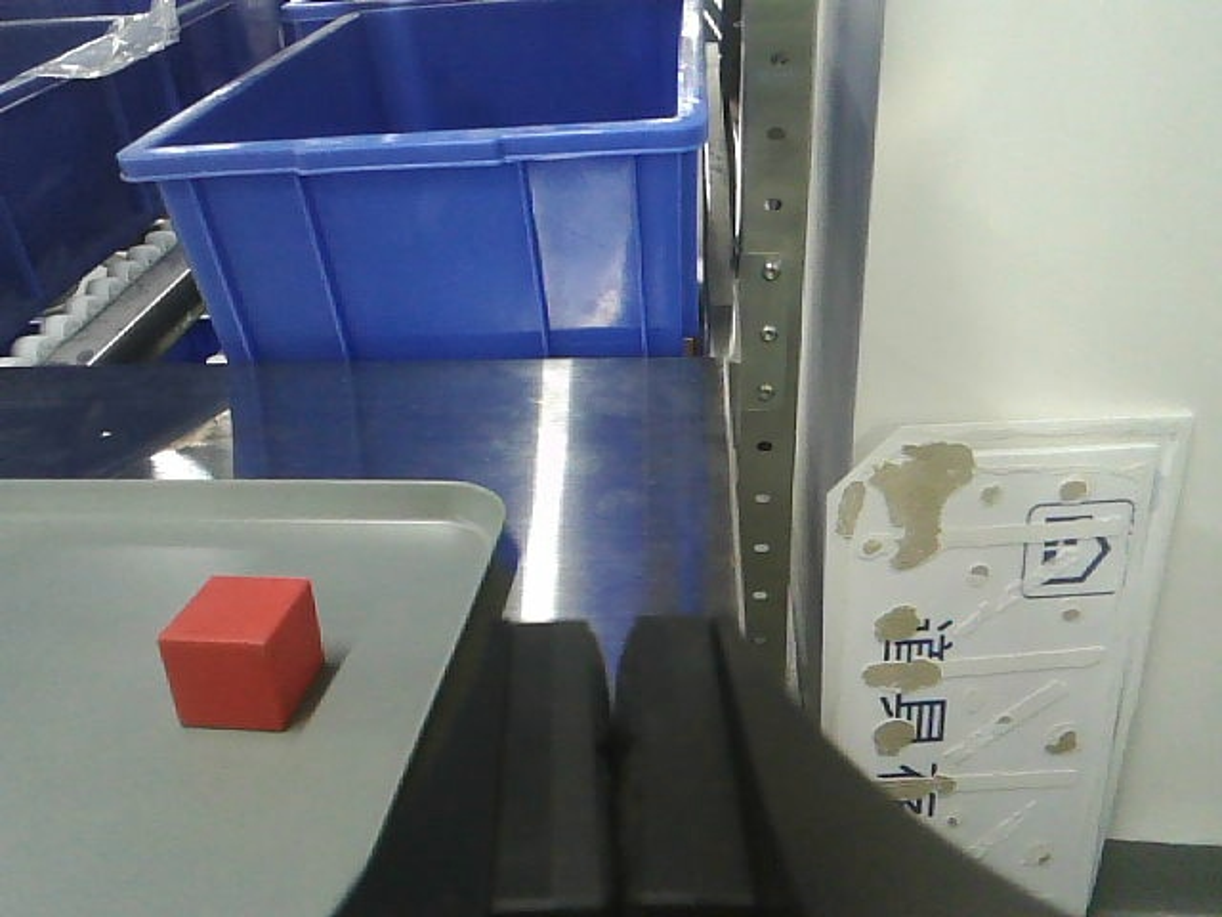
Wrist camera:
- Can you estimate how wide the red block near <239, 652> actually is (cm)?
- 5.4 cm
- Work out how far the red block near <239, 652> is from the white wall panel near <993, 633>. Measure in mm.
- 783 mm
